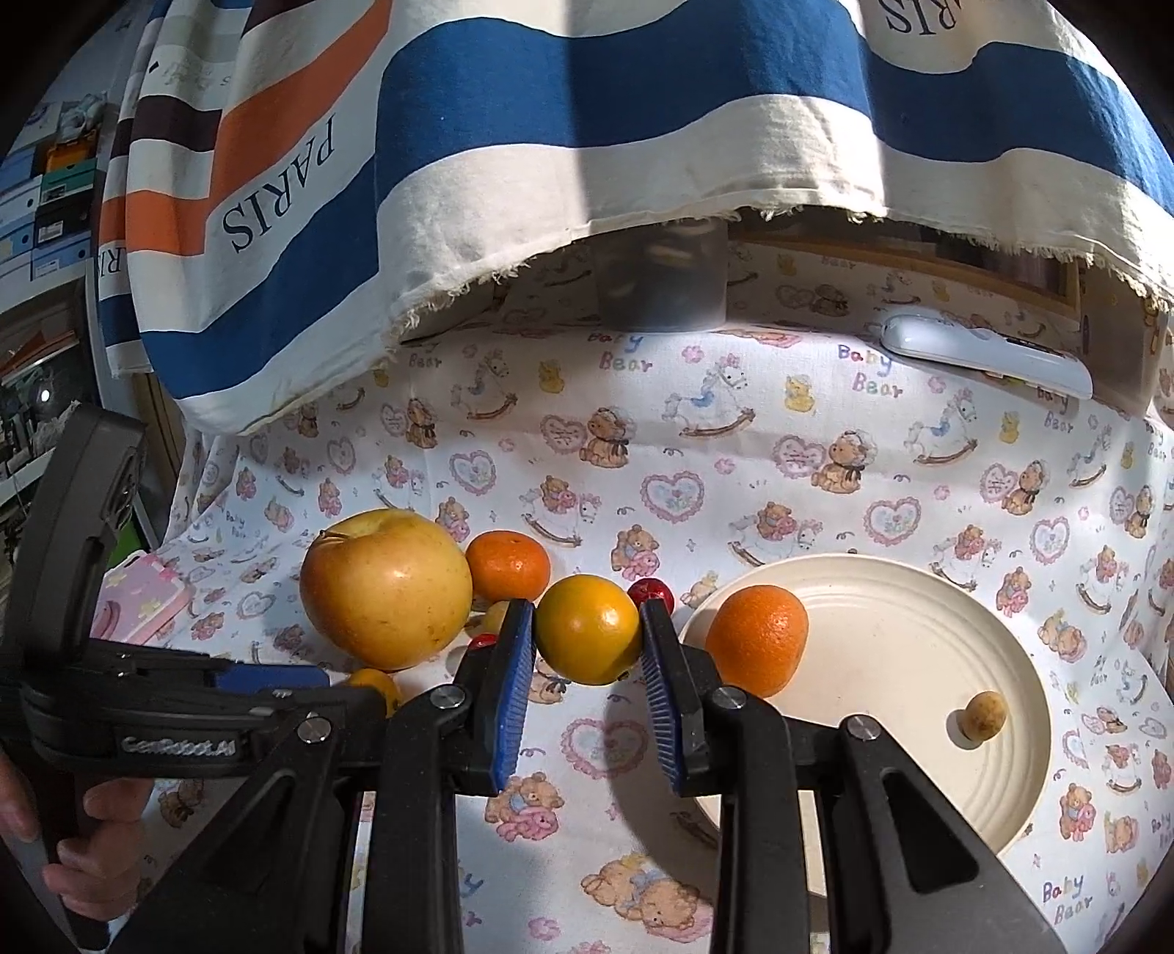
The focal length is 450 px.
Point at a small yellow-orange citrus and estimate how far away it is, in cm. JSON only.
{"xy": [588, 639], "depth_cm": 10.5}
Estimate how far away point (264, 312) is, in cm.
23.0
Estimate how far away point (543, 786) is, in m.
0.152
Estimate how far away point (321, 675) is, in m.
0.174
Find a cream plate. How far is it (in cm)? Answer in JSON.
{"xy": [918, 646], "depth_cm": 17.8}
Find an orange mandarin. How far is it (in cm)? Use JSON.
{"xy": [756, 639], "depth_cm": 16.2}
